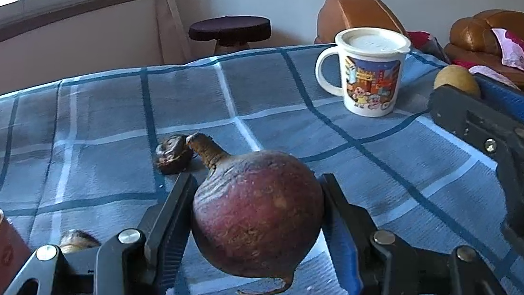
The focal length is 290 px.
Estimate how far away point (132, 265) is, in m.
0.07
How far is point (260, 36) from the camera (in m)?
2.07
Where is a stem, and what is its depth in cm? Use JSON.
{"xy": [202, 144], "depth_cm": 11.5}
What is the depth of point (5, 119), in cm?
30.1
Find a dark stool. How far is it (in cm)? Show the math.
Location: (233, 33)
Edge pixels: (194, 40), (270, 27)
Span in pixels = √((270 - 194)² + (40 - 27)²) = 77 px
Physical span ≈ 55.7 cm
Depth = focal length × physical span / span in pixels = 290 × 55.7 / 77 = 209.8 cm
